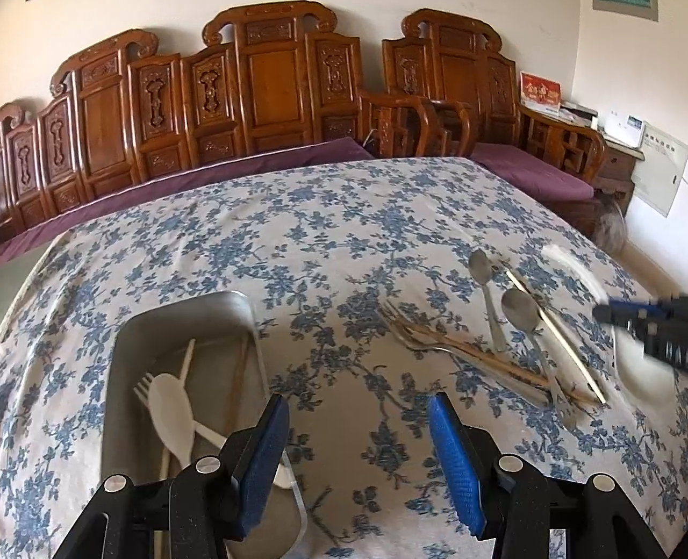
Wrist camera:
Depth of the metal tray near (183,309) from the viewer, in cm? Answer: approx. 25.7 cm
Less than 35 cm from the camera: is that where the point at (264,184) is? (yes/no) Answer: no
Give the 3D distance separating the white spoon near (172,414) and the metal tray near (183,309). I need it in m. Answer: approx. 0.091 m
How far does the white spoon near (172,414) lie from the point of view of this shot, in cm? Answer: approx. 20.2 cm
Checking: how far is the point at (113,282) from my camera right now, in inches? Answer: approx. 14.8 in
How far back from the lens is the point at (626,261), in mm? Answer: approx. 1330 mm
